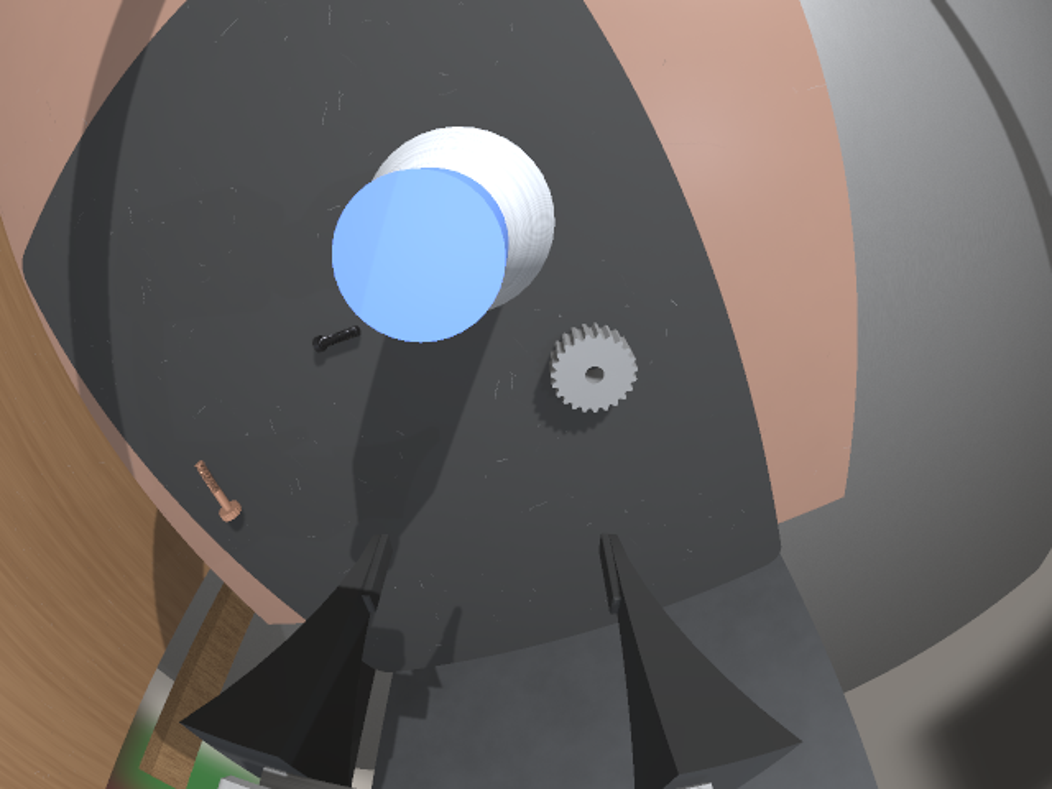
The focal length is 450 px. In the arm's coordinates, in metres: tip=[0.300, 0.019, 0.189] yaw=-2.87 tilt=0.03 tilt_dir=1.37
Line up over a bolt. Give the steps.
Bolt: at (334, 339)
Where the gripper would land: (509, 358)
Error right in the picture ≈ -0.095 m
Error up in the picture ≈ 0.016 m
Picture right, in the arm's axes = (cos(yaw), sin(yaw)) = (cos(-2.87), sin(-2.87)) = (-0.963, -0.268)
Picture up, in the arm's axes = (-sin(yaw), cos(yaw)) = (0.268, -0.963)
Move = error right × picture right + error up × picture up = -0.095 × (-0.963, -0.268) + 0.016 × (0.268, -0.963) = (0.096, 0.010) m
Target = tip + move = (0.300, 0.019) + (0.096, 0.010) = (0.396, 0.029) m
Length of the move = √(0.096² + 0.010²) = 0.097 m
Lined up before moving (within 0.02 m)? 0.097 ≥ 0.02, so no
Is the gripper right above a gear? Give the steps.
Gear: at (595, 380)
Where the gripper would land: (509, 358)
Error right in the picture ≈ 0.045 m
Error up in the picture ≈ -0.007 m
Picture right, in the arm's axes = (cos(yaw), sin(yaw)) = (cos(-2.87), sin(-2.87)) = (-0.963, -0.268)
Picture up, in the arm's axes = (-sin(yaw), cos(yaw)) = (0.268, -0.963)
Move = error right × picture right + error up × picture up = 0.045 × (-0.963, -0.268) + (-0.007) × (0.268, -0.963) = (-0.045, -0.005) m
Target = tip + move = (0.300, 0.019) + (-0.045, -0.005) = (0.255, 0.014) m
Length of the move = √((-0.045)² + (-0.005)²) = 0.045 m
Lined up (within 0.02 m)? 0.045 ≥ 0.02, so no
